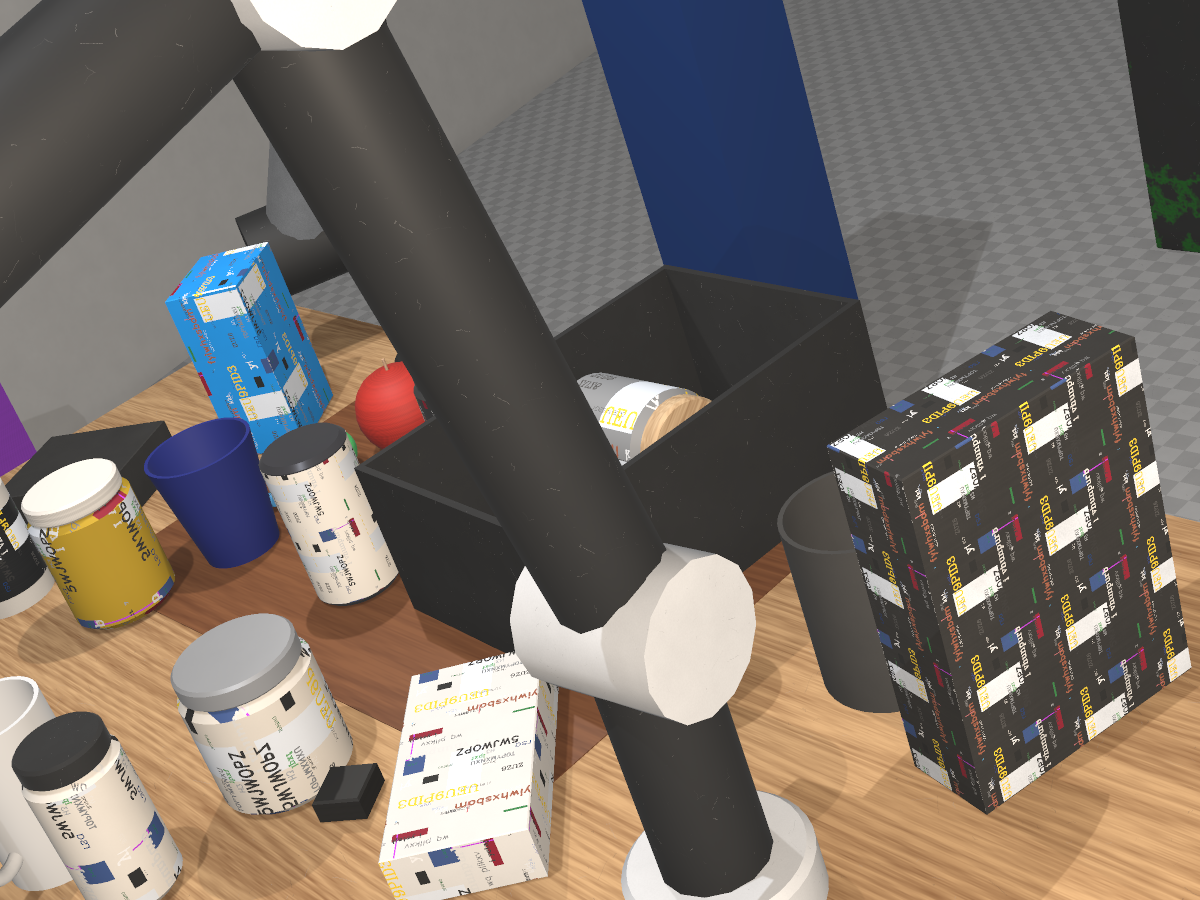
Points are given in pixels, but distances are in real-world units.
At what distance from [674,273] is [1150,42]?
2012 mm

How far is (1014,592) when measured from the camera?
862 millimetres

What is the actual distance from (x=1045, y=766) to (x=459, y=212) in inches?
17.91

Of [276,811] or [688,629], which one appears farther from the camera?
[276,811]

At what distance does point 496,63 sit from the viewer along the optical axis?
5.12 metres

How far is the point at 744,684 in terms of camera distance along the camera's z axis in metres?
1.05

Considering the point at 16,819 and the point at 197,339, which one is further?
the point at 197,339

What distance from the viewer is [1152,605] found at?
0.92 m

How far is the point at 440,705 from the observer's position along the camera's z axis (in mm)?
1065

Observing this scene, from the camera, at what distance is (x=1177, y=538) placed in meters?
1.05

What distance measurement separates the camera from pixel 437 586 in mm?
1187

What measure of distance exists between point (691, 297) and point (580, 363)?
101 millimetres

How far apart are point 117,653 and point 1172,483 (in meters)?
1.77

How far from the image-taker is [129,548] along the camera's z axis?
4.352 ft

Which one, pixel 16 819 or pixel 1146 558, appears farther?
pixel 16 819

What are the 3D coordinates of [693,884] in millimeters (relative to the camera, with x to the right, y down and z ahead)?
(46, 213, 858)

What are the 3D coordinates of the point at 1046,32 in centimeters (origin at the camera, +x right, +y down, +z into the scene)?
(113.0, -105.6, 442.0)

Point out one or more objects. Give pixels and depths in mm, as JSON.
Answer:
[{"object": "block", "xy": [348, 792], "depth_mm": 1051}]
